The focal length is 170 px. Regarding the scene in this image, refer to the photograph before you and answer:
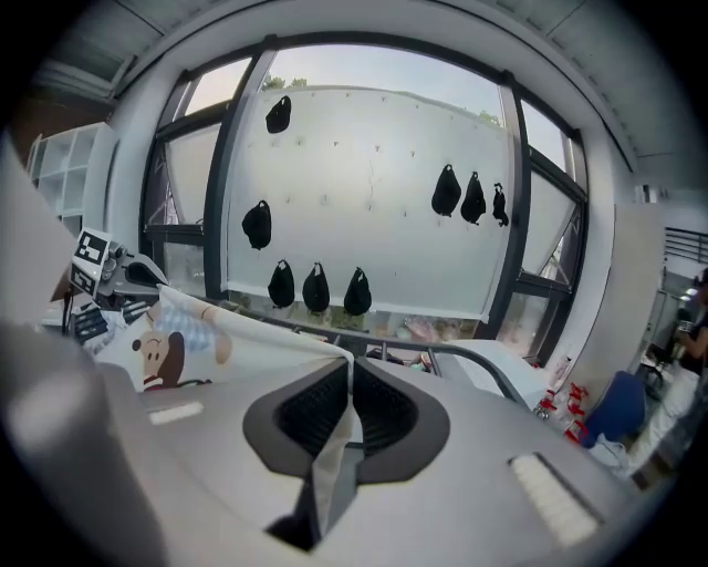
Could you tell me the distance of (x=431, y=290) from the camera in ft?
2.820

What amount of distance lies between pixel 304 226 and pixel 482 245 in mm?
967

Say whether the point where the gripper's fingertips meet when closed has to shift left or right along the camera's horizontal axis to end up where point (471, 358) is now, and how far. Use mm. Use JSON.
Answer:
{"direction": "right", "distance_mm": 284}

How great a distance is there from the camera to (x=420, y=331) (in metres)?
1.058

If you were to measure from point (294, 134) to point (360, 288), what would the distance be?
0.893 metres

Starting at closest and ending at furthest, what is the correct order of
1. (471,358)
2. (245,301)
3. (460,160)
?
(471,358), (460,160), (245,301)

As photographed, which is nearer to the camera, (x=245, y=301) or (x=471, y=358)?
(x=471, y=358)

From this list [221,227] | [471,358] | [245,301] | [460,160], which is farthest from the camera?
[245,301]

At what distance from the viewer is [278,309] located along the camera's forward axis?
0.946 meters

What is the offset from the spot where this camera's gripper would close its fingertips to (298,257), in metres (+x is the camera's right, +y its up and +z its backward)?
(-0.284, 0.150, -0.740)

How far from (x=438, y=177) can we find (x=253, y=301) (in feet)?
4.133

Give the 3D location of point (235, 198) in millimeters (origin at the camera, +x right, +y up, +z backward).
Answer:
(-677, 440, -786)

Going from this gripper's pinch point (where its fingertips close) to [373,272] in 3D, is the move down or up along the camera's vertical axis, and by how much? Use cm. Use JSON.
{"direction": "up", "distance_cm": 6.9}

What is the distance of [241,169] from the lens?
0.748 m

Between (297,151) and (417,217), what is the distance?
2.322 feet

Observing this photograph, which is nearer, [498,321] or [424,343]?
[424,343]

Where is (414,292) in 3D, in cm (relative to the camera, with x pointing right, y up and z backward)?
(32.5, -9.1, -86.6)

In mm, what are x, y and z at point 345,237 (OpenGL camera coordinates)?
(-40, 191, -815)

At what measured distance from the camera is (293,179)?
758 mm

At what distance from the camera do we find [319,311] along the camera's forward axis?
892mm

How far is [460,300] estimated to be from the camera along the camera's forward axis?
0.867m

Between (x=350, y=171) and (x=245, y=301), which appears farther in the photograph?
(x=245, y=301)

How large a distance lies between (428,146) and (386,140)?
0.220 m

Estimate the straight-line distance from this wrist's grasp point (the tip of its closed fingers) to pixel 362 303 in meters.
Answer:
0.748

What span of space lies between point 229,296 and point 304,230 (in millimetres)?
672

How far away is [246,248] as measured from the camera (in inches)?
33.36

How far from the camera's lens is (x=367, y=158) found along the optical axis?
2.370ft
